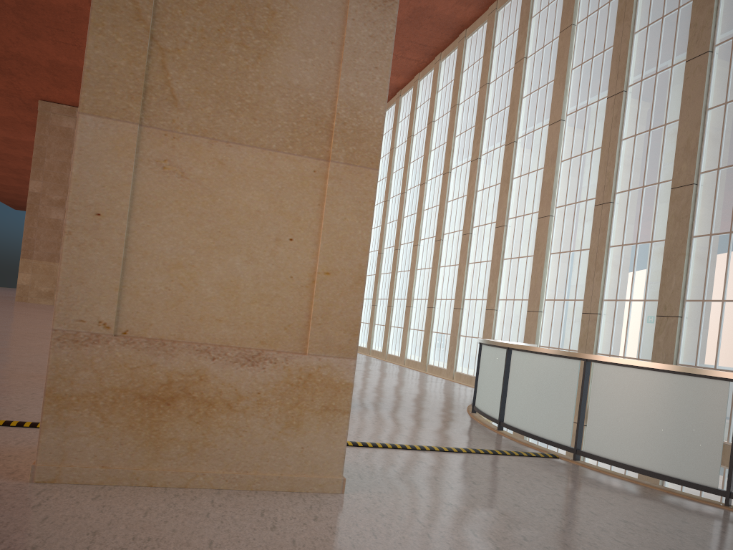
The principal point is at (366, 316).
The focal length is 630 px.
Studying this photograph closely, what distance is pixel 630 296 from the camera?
18.5 meters

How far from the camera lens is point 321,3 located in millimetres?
6678

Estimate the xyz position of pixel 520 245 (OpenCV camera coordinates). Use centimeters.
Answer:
(608, -281, 2495)

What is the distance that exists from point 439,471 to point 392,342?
97.3 feet

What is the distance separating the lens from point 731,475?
327 inches

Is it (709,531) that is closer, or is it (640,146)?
(709,531)

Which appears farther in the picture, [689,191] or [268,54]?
[689,191]

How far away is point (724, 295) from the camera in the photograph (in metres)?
15.4

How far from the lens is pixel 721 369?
1521 centimetres

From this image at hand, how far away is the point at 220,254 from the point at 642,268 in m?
15.1

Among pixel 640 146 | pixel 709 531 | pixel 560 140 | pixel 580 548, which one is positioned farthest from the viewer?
pixel 560 140

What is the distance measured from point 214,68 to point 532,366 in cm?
777

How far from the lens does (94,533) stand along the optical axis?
4.91 metres

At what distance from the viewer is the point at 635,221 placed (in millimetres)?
18780

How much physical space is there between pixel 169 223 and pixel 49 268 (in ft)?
180

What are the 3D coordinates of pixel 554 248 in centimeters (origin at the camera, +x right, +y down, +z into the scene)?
(674, -243, 2271)

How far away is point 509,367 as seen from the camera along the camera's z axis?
12.6m

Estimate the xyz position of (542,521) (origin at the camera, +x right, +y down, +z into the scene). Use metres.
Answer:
(1.86, 2.16, 6.67)

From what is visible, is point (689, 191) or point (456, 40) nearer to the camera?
point (689, 191)

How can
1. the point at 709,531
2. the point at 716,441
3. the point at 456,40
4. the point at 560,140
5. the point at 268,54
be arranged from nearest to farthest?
1. the point at 268,54
2. the point at 709,531
3. the point at 716,441
4. the point at 560,140
5. the point at 456,40

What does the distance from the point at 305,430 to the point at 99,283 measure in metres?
2.53

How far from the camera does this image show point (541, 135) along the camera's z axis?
2438cm

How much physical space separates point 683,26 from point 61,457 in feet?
63.0
